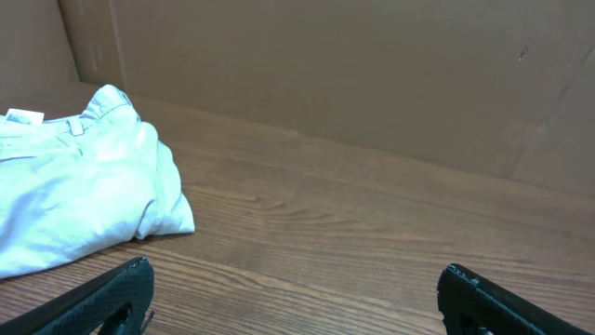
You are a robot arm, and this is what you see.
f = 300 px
Input: How much further from the camera does pixel (174, 86) appear to be than pixel (226, 226)?
Output: about 0.26 m
Input: How far off is the cardboard wall at (372, 65) from whoever took this picture?
Output: about 0.53 m
Input: Taking 1 m as the threshold, is pixel (341, 35) beyond it from the camera? Write 1 for yes and 0 for no.
Output: 0
Input: How far away from the viewer does pixel (529, 164) sit?
Output: about 0.59 m
Input: hey which is further back, pixel (187, 309) or pixel (311, 66)
Output: pixel (311, 66)
